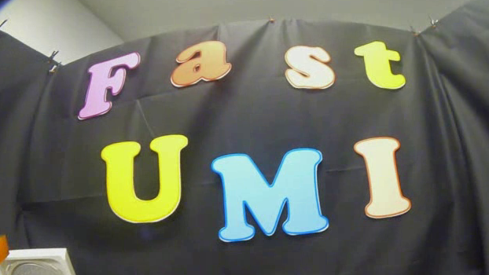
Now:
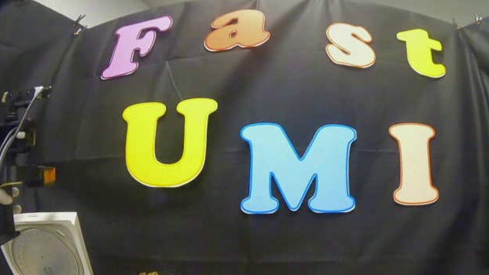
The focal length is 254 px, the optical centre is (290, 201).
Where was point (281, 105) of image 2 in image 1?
[248, 135]
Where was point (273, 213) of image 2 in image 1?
[250, 239]
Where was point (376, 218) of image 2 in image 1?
[350, 233]
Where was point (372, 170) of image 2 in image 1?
[341, 188]
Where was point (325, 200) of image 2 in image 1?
[298, 222]
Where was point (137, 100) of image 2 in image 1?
[113, 140]
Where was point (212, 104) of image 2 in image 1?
[183, 140]
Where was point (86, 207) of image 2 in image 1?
[74, 244]
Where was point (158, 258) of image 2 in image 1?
out of view
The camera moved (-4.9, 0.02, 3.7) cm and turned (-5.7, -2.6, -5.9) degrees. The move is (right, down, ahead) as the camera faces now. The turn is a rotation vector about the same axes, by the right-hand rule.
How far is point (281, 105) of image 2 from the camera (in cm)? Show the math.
In image 1: (248, 135)
Lens distortion: too large to triangulate
Estimated depth ~ 74.0 cm
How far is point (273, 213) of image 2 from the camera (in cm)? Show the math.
In image 1: (250, 239)
Lens distortion: too large to triangulate
Estimated depth ~ 77.1 cm
